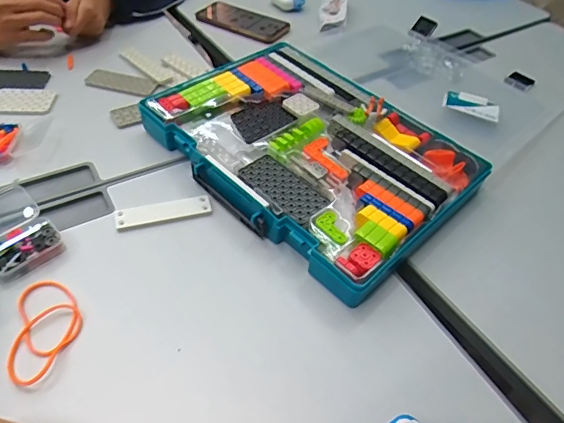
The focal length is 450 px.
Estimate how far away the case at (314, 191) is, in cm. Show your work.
Edge pixels: (151, 95), (385, 280)
Actual size ≈ 36.8 cm
Size in pixels = sqrt((385 - 151)^2 + (280 - 95)^2) = 298 px
Distance from the camera = focal length * actual size / size in pixels = 450 * 36.8 / 298 = 55.6 cm
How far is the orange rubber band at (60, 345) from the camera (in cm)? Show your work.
Edge pixels: (49, 280), (29, 387)
Actual size ≈ 9.5 cm
Size in pixels = sqrt((49 - 29)^2 + (387 - 280)^2) = 109 px
Distance from the camera = focal length * actual size / size in pixels = 450 * 9.5 / 109 = 39.2 cm
